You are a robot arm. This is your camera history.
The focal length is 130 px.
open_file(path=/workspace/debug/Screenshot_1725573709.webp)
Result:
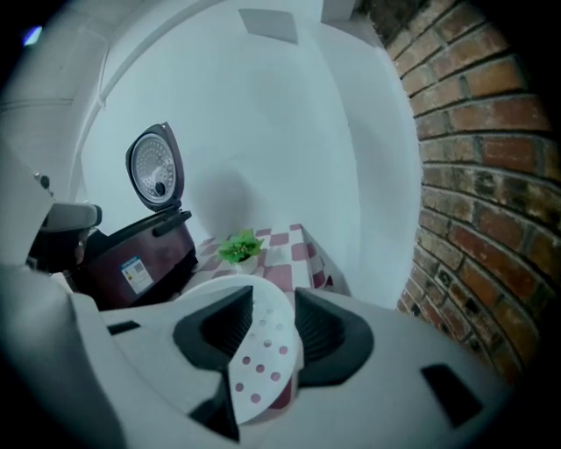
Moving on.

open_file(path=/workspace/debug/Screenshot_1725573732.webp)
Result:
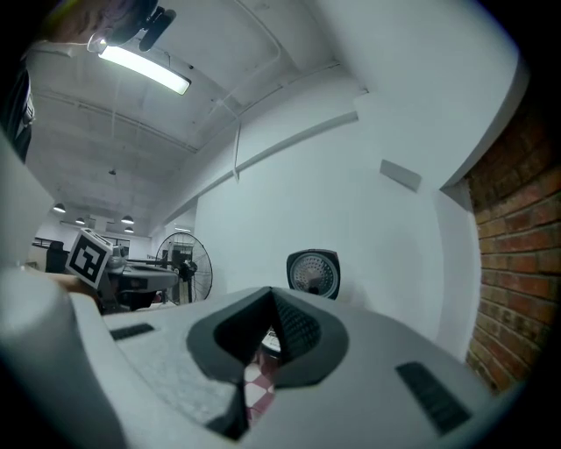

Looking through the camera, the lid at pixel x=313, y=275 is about fifty-nine centimetres away.
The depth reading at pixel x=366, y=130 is sixty-eight centimetres.
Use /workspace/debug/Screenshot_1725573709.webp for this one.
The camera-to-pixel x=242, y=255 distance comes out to twenty-eight centimetres.
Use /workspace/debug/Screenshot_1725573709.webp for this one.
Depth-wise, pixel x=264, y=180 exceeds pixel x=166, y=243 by twenty-three centimetres.
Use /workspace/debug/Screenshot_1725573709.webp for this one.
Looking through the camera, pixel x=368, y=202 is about thirty centimetres away.
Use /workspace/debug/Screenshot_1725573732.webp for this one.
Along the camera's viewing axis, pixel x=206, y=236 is one hundred fifty-seven centimetres out.
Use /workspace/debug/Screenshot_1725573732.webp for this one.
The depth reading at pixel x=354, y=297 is sixty centimetres.
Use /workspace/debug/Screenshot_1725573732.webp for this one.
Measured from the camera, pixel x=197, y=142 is two hundred eighteen centimetres away.
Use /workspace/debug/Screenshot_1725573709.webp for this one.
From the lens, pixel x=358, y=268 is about thirty-eight centimetres away.
